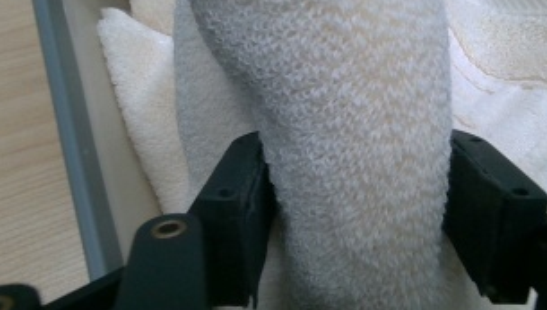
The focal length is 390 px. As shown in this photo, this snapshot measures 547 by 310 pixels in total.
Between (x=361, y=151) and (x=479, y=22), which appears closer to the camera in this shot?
(x=361, y=151)

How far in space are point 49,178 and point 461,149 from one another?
20.3 centimetres

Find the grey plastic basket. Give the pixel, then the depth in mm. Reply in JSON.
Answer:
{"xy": [56, 103], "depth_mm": 121}

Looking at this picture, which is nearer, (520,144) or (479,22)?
(520,144)

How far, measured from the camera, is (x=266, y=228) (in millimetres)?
86

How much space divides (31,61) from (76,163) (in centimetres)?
15.4

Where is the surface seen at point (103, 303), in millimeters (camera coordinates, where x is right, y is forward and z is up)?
(-28, 69, -25)

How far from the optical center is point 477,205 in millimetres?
73

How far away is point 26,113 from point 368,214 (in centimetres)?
21.3

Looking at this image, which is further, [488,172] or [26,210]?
[26,210]

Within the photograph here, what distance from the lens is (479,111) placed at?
0.393ft

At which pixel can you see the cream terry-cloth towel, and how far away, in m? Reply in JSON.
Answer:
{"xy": [357, 85], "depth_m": 0.070}

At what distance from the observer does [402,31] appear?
0.07 m

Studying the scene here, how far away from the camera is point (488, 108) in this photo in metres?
0.12

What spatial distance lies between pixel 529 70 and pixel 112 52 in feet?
0.51

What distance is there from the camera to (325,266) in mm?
82

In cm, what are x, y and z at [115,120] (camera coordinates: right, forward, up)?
(-5.6, 14.7, 1.3)

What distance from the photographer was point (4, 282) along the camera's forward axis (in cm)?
20.0

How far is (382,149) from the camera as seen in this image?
7.4 centimetres
